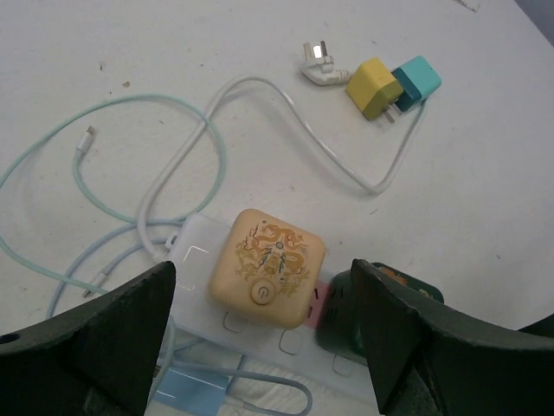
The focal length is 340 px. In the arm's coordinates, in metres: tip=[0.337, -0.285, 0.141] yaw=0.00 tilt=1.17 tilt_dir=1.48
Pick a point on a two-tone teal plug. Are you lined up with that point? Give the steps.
Two-tone teal plug: pixel (416, 75)
Where the gripper would land if it went straight down: (255, 274)
Error right in the picture ≈ 0.170 m
Error up in the picture ≈ 0.211 m
Picture right, in the arm's axes = (cos(yaw), sin(yaw)) = (cos(0.00), sin(0.00)) = (1.000, 0.000)
Picture up, in the arm's axes = (-sin(yaw), cos(yaw)) = (0.000, 1.000)
Move = error right · picture right + error up · picture up = 0.170 · (1.000, 0.000) + 0.211 · (0.000, 1.000) = (0.170, 0.211) m
New position = tip + move = (0.337, -0.285) + (0.170, 0.211) = (0.507, -0.074) m
Length of the move = √(0.170² + 0.211²) = 0.271 m
Lined up (within 0.02 m)? 0.271 ≥ 0.02, so no
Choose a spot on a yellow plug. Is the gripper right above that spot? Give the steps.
Yellow plug: pixel (374, 88)
Where the gripper would land if it went straight down: (255, 274)
Error right in the picture ≈ 0.117 m
Error up in the picture ≈ 0.182 m
Picture right, in the arm's axes = (cos(yaw), sin(yaw)) = (cos(0.00), sin(0.00)) = (1.000, 0.000)
Picture up, in the arm's axes = (-sin(yaw), cos(yaw)) = (0.000, 1.000)
Move = error right · picture right + error up · picture up = 0.117 · (1.000, 0.000) + 0.182 · (0.000, 1.000) = (0.117, 0.182) m
New position = tip + move = (0.337, -0.285) + (0.117, 0.182) = (0.454, -0.103) m
Length of the move = √(0.117² + 0.182²) = 0.216 m
Lined up (within 0.02 m)? 0.216 ≥ 0.02, so no
